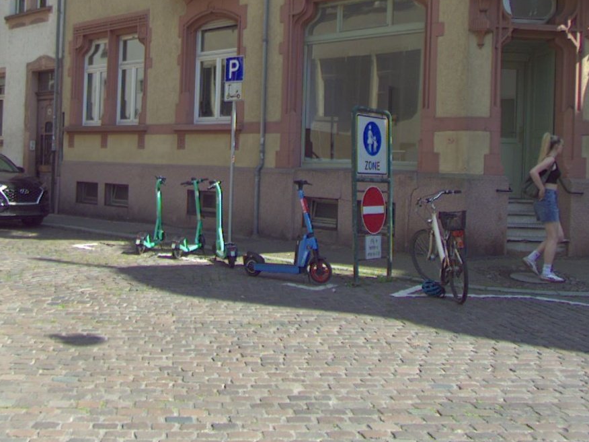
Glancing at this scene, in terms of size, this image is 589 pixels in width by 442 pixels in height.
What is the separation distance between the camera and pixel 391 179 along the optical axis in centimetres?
1105

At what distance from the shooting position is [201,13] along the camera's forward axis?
519 inches

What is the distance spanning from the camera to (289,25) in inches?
473

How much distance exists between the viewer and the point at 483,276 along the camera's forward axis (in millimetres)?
9373

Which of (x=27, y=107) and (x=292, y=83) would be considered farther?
(x=27, y=107)

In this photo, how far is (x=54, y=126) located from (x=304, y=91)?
7068 millimetres

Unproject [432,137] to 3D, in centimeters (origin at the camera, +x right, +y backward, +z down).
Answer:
(205, -1072, -124)

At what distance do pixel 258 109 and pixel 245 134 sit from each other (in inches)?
20.7

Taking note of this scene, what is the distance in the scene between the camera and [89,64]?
51.5ft

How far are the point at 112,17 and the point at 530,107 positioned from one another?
29.0 ft

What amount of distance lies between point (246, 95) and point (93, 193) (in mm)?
4970

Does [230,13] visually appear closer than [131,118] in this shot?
Yes

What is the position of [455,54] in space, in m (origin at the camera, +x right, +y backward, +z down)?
(2.36, -10.46, -2.40)

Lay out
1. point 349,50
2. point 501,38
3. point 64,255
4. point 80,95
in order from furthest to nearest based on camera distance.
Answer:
point 80,95
point 349,50
point 501,38
point 64,255

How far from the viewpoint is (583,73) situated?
35.5ft

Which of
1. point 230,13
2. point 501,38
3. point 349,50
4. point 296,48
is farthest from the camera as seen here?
point 349,50

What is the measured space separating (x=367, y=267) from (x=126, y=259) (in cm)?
346

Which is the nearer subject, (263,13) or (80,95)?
(263,13)

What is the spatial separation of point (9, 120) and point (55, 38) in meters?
2.85

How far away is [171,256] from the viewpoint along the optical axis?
10278 mm

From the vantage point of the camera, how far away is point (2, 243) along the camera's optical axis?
10893 mm

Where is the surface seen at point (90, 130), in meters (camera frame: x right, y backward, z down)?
(-4.77, -15.06, -2.00)

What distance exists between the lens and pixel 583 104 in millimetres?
10862
